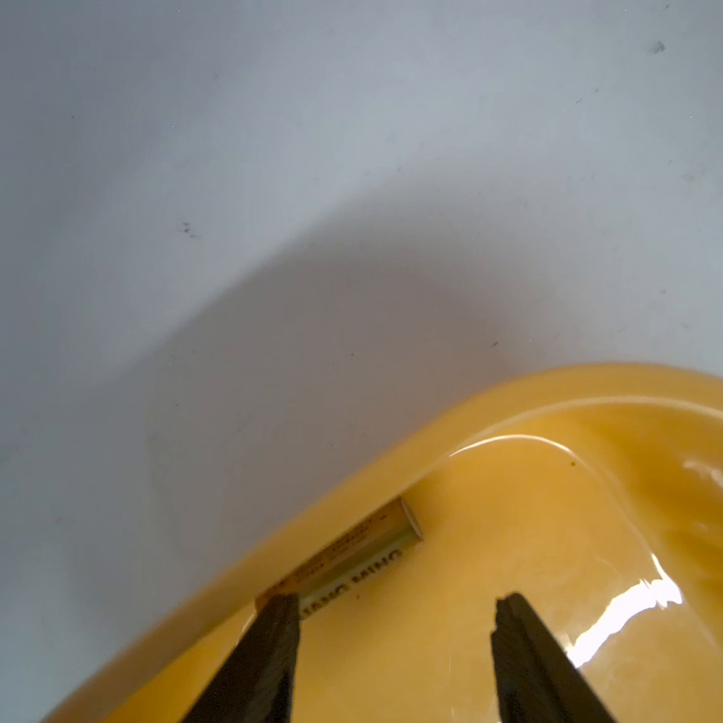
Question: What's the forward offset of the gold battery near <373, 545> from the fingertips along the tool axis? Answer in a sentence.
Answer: The gold battery near <373, 545> lies ahead of the gripper tips, along the gripper axis, by 18 mm.

